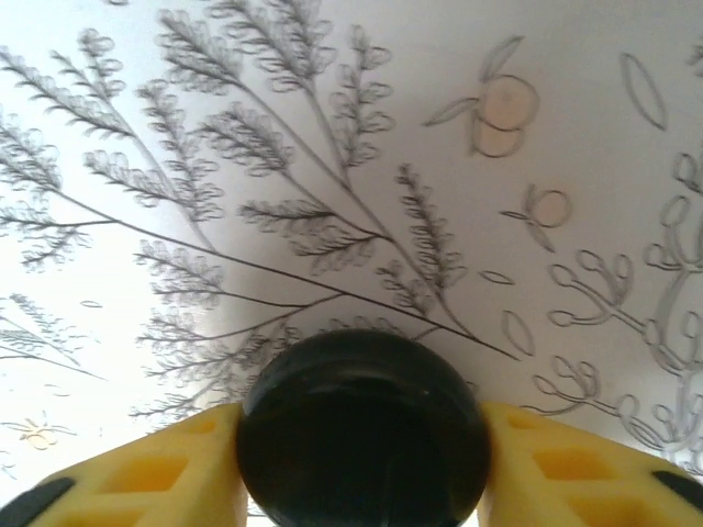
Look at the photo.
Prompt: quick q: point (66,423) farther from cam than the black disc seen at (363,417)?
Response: Yep

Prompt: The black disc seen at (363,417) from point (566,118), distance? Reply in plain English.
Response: distance from the black disc seen at (363,417) to point (566,118) is roughly 61 millimeters

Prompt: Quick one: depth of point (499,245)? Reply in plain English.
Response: Along the camera's viewing axis, point (499,245) is 80 millimeters out.

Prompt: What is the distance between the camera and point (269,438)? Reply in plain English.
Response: In camera coordinates, point (269,438) has a depth of 76 millimeters.

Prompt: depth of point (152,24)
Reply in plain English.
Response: The z-distance from the camera to point (152,24) is 73 millimeters.

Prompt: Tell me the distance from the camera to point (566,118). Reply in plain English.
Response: The camera's distance to point (566,118) comes out to 72 millimeters.

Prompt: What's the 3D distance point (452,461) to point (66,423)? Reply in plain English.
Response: Point (66,423) lies at a distance from point (452,461) of about 94 millimeters.

